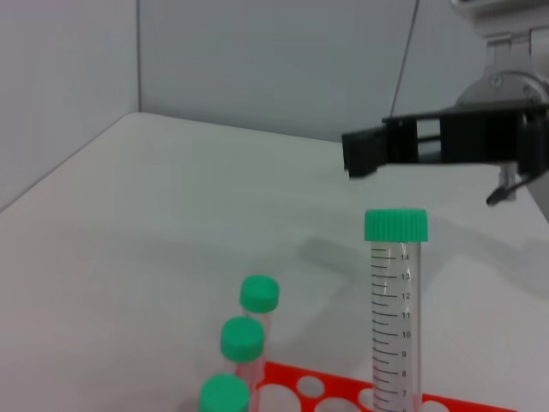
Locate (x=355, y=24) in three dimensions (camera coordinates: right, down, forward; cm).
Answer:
(11.7, -24.8, 71.0)

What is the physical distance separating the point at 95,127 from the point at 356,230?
35.9 cm

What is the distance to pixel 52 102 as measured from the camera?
56.2 cm

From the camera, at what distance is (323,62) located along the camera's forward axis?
2.418 feet

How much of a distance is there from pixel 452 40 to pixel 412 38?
0.054 m

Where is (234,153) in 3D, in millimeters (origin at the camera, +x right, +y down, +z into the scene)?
(-46, -74, 698)

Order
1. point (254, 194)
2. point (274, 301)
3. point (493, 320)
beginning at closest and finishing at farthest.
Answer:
point (274, 301) < point (493, 320) < point (254, 194)

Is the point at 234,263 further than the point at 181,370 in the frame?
Yes

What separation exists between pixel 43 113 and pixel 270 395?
0.403 metres

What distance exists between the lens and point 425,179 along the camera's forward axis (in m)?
0.698

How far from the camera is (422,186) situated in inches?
26.68

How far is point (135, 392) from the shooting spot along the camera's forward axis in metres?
0.350

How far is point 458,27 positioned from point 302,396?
23.06 inches

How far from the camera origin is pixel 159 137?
0.714 metres

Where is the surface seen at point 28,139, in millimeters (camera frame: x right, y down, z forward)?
(-243, -70, 533)

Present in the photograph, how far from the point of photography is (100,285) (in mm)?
439

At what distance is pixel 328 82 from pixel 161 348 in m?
0.490

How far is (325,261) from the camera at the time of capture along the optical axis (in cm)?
50.7

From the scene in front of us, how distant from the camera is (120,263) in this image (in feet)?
1.528

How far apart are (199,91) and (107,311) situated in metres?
0.438

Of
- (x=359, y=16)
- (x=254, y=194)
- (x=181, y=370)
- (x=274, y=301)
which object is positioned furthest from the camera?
(x=359, y=16)

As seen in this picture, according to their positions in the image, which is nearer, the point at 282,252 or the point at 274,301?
the point at 274,301

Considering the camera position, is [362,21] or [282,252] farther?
[362,21]
